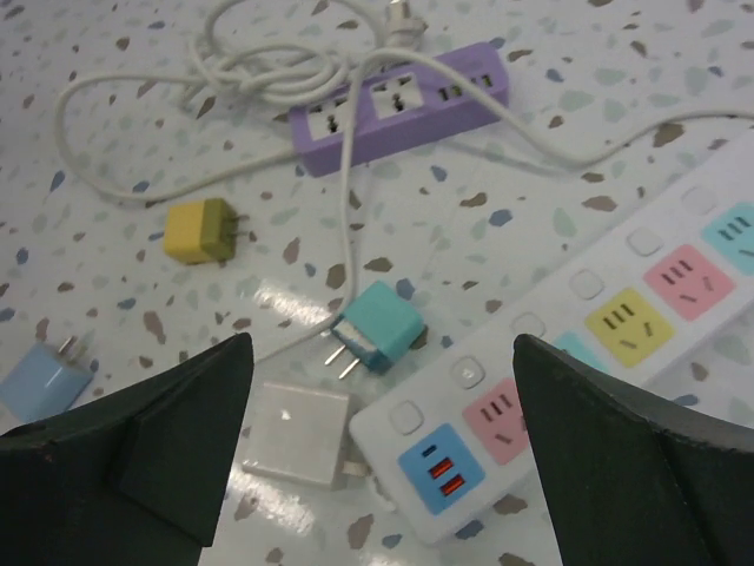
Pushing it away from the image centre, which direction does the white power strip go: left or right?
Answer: right
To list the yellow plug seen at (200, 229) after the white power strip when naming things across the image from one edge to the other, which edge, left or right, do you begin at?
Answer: right
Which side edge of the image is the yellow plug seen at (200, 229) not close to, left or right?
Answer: right
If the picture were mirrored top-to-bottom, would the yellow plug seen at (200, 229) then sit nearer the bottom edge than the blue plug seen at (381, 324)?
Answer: yes
